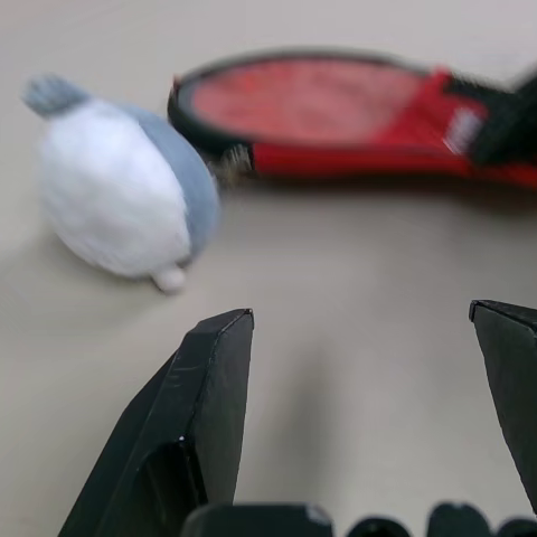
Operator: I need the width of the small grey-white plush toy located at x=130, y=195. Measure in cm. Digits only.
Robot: 7.2
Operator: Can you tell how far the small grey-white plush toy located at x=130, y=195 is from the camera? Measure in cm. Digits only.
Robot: 16.6
